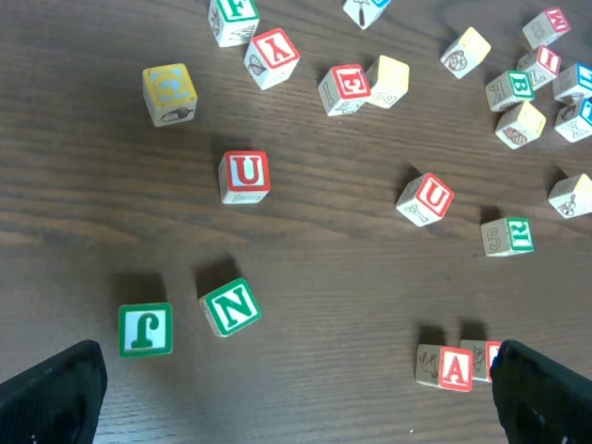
**Which side of the cube at (244, 170) is the inner side, facing the red-edged block at (455, 376), in the image, right or left?**
right

**Which side of centre would the red-edged block at (455, 376) appear on in a copy of this photo wrongly mirrored left-to-right twice, left or right?**
right

